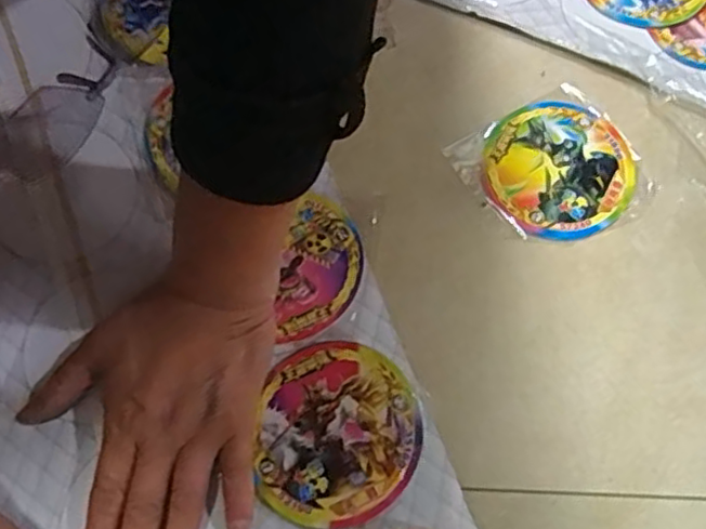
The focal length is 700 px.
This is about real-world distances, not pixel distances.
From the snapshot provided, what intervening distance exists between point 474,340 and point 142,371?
184 mm

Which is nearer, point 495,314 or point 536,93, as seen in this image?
point 495,314

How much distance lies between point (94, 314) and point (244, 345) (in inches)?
3.88

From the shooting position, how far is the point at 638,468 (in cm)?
38.2

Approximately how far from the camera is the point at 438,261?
0.43 m

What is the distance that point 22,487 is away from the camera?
39.2 cm

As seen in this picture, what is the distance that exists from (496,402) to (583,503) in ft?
0.23

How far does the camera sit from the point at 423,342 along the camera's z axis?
40.9 cm

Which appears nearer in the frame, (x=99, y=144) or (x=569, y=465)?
(x=569, y=465)

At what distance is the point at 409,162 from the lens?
456mm

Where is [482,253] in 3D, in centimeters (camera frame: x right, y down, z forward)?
(8.1, -0.7, 42.7)

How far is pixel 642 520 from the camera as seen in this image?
1.226 ft

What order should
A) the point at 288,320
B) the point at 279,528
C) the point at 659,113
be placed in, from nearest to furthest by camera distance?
the point at 279,528, the point at 288,320, the point at 659,113

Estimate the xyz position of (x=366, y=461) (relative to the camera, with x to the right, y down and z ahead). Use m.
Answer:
(0.008, 0.105, 0.380)

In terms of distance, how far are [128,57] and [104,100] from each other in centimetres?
3.3

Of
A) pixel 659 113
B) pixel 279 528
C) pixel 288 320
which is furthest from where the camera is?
pixel 659 113

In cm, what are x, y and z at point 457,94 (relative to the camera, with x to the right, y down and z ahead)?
(7.3, -11.8, 47.5)

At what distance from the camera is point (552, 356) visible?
1.326ft

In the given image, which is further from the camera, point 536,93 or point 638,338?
point 536,93

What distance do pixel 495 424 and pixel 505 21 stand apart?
0.922 feet

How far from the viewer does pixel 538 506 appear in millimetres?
377

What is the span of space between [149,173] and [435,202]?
7.16 inches

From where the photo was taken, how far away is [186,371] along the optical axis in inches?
14.82
